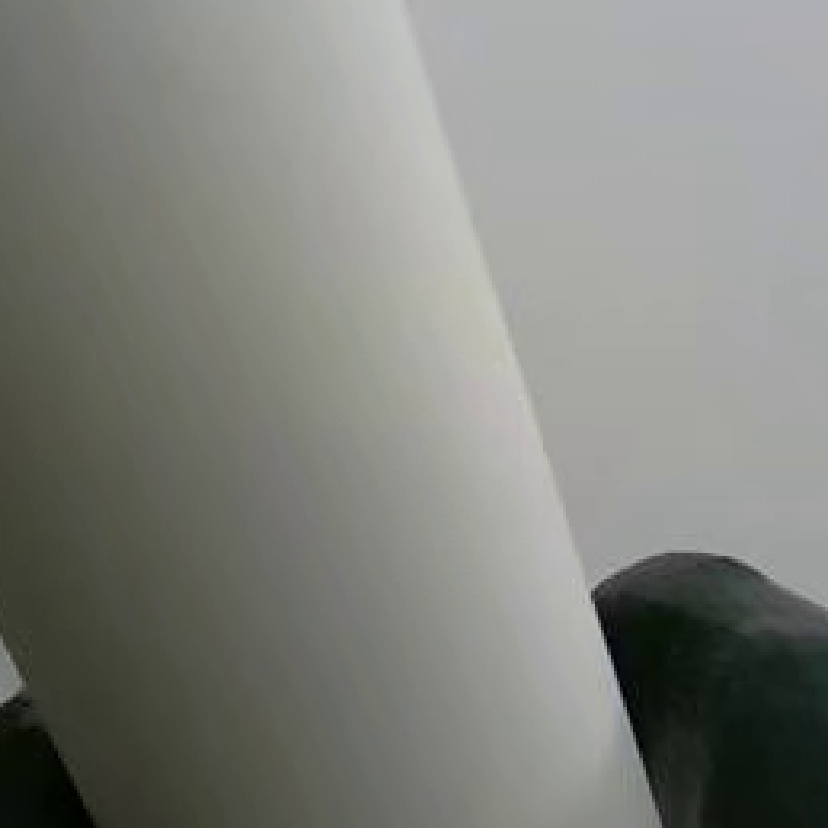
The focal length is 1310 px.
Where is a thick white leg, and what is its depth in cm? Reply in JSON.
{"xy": [78, 75], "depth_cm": 5.6}
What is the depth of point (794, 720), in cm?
6.6
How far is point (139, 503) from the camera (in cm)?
6.0
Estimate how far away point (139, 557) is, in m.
0.060
